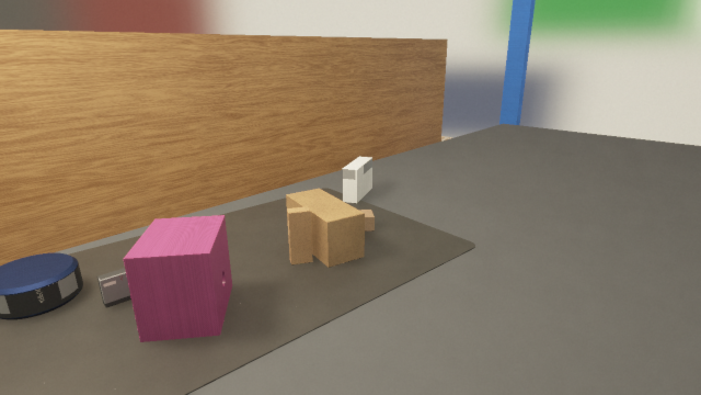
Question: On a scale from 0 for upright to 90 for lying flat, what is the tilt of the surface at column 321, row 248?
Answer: 0°

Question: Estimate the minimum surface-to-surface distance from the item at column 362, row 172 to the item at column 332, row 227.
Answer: 111 mm

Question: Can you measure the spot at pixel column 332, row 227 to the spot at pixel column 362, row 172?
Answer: 251 mm

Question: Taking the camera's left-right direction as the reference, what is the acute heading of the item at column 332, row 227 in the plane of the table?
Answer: 58°

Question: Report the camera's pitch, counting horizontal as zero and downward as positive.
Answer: 19°

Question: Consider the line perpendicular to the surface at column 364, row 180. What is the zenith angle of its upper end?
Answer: 90°

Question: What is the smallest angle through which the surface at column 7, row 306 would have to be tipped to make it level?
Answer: 90°

